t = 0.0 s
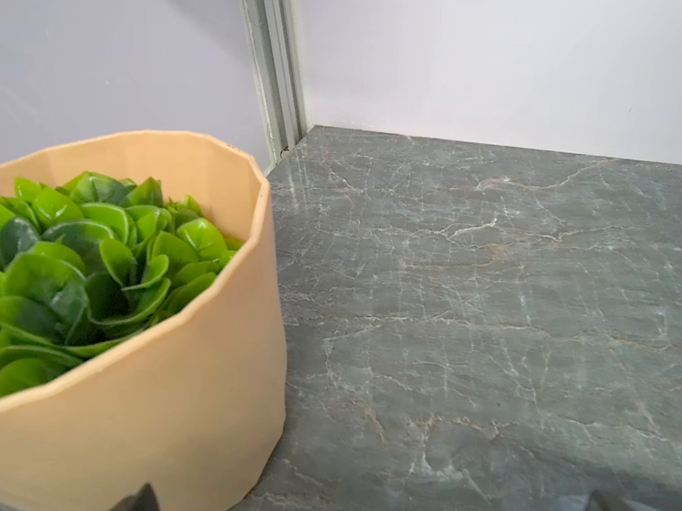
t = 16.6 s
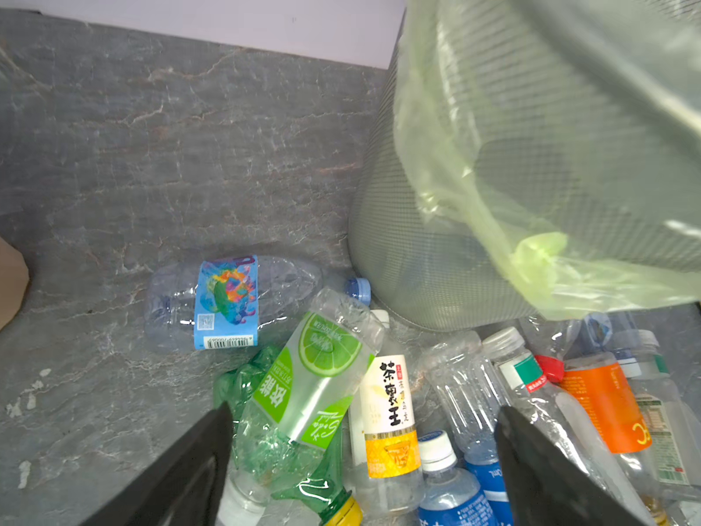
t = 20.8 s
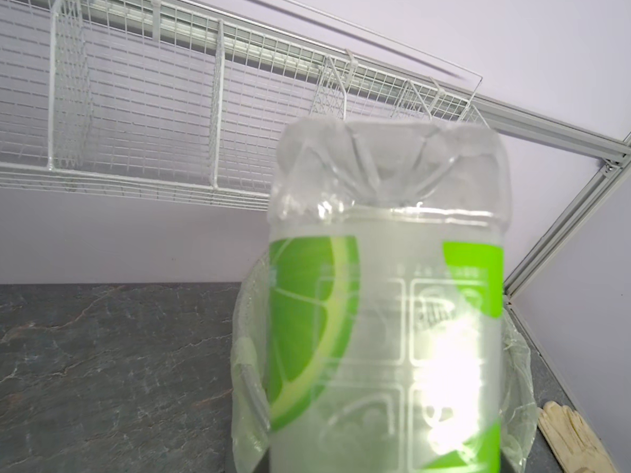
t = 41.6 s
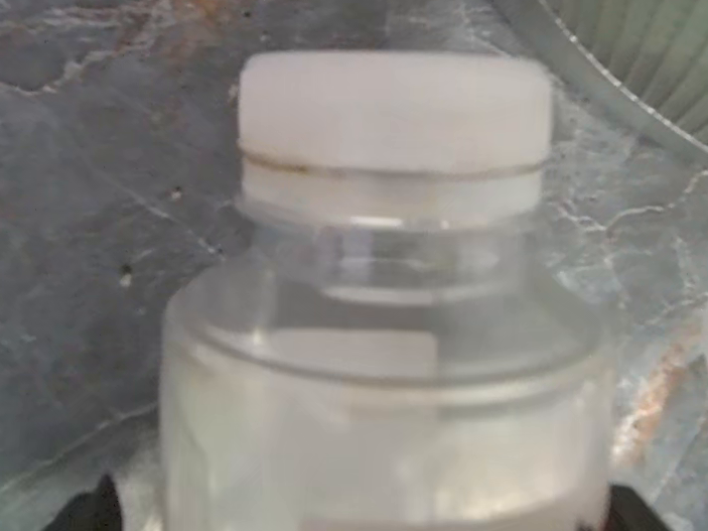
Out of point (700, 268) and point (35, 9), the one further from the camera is point (700, 268).
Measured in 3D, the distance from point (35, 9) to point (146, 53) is 0.7 inches.
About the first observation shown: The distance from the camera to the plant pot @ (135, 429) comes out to 4.7 inches.
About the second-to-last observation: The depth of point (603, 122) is 22.9 inches.
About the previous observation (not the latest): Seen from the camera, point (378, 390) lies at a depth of 2.5 inches.
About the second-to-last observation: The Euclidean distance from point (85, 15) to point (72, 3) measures 0.7 inches.
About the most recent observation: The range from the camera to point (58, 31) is 4.0 inches.
